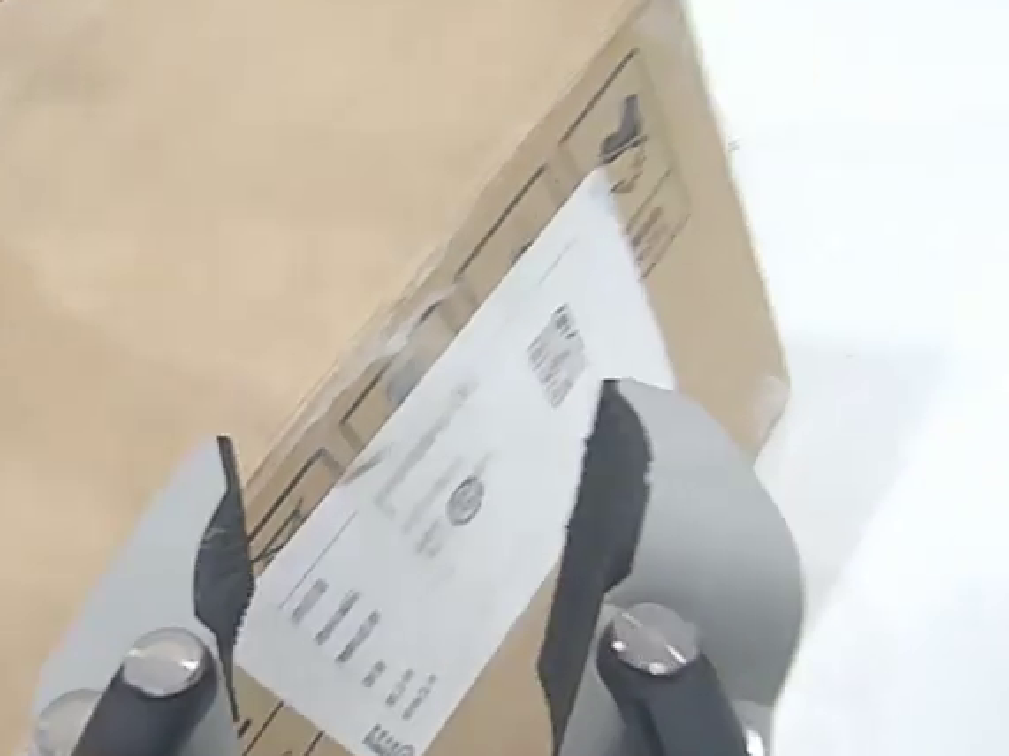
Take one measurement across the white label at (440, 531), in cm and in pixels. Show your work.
True span: about 13.0 cm
Endpoints: (304, 716), (637, 266)
Span in pixels = sqrt((637 - 304)^2 + (716 - 266)^2) = 560 px
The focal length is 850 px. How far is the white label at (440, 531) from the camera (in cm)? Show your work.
Distance from the camera = focal length * true span / span in pixels = 850 * 13.0 / 560 = 19.7 cm
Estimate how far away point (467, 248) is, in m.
0.169
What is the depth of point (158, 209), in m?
0.176
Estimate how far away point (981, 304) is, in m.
0.267
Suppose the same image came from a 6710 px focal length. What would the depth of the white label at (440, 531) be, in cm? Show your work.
Distance from the camera = focal length * true span / span in pixels = 6710 * 13.0 / 560 = 155.8 cm
